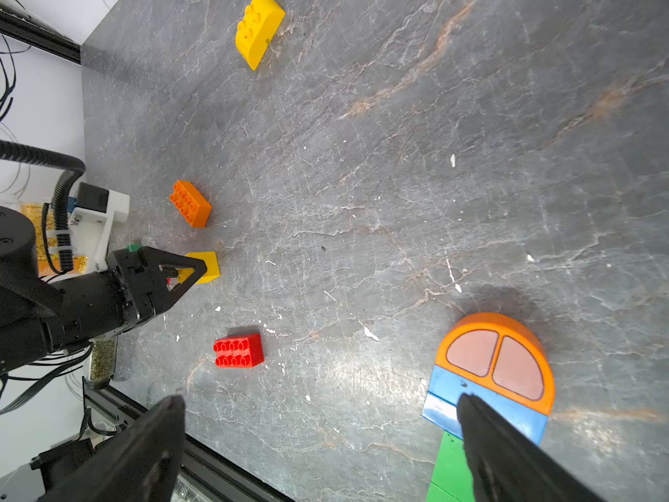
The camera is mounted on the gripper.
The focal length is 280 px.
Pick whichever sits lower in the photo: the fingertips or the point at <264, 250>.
The fingertips

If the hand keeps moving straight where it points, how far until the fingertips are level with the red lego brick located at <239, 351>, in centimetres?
18.2 centimetres

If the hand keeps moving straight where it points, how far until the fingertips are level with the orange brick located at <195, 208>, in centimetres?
28.6 centimetres

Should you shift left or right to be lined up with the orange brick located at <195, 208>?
Left

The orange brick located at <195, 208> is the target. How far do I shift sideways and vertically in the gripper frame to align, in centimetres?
16.9 centimetres left, 2.9 centimetres down

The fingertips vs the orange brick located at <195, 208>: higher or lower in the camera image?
Lower

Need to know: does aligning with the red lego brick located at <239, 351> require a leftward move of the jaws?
Yes

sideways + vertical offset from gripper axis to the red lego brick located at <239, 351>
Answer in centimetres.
9.9 centimetres left, 15.7 centimetres down

